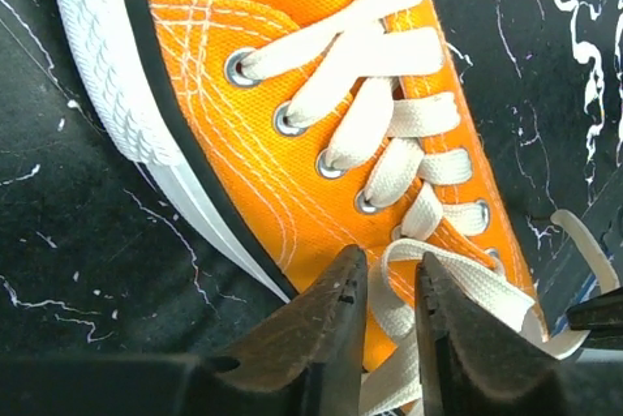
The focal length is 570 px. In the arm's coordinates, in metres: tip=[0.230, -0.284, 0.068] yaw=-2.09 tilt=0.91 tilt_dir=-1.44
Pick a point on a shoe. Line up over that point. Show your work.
Shoe: at (246, 5)
Spot straight below the gripper: (387, 253)
Gap right in the image ≈ -0.030 m
Gap up in the image ≈ 0.063 m
Image right, in the arm's axes = (cos(yaw), sin(yaw)) = (cos(-2.09), sin(-2.09)) = (-0.496, -0.868)
Image up, in the arm's axes = (-sin(yaw), cos(yaw)) = (0.868, -0.496)
Move = gap right · image right + gap up · image up = -0.030 · (-0.496, -0.868) + 0.063 · (0.868, -0.496) = (0.070, -0.005) m
Goal = tip + move = (0.230, -0.284) + (0.070, -0.005) = (0.300, -0.289) m
Distance to move = √(0.070² + (-0.005)²) = 0.070 m
Lined up to begin with (within 0.02 m)? 0.070 ≥ 0.02, so no
